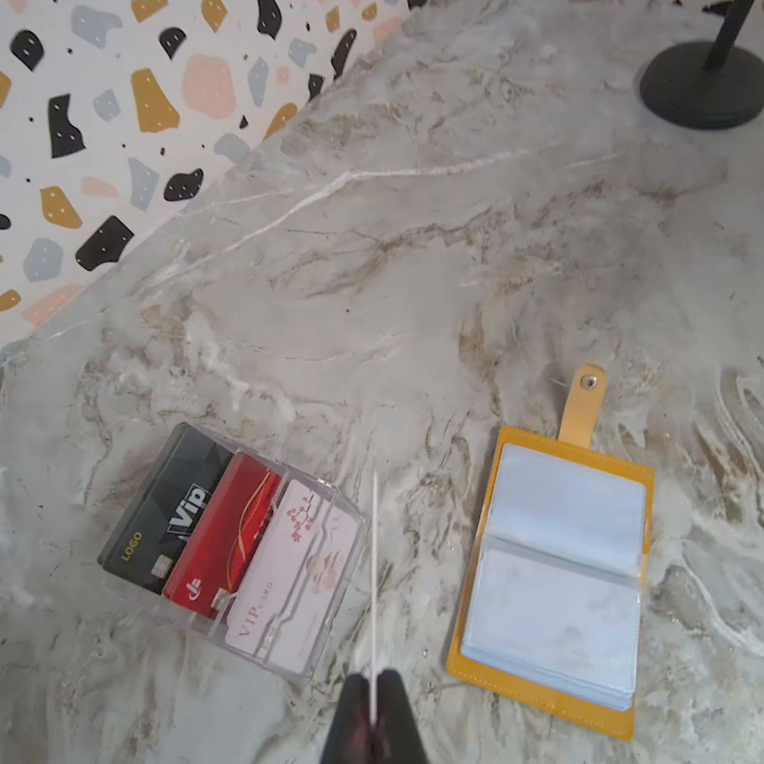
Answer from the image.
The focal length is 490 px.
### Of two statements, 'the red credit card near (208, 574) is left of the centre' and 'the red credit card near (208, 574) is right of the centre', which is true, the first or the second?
the first

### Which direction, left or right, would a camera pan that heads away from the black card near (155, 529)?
right

